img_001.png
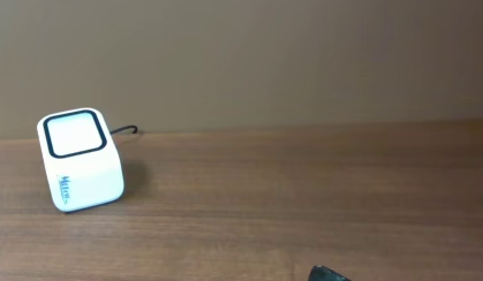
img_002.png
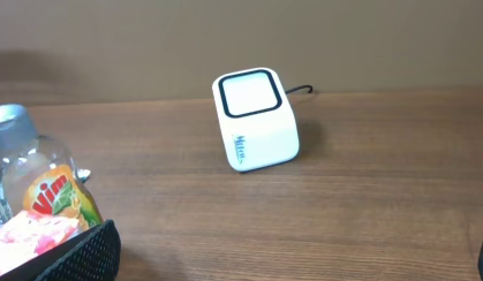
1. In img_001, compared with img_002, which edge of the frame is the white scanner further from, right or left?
right
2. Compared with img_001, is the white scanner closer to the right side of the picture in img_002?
yes
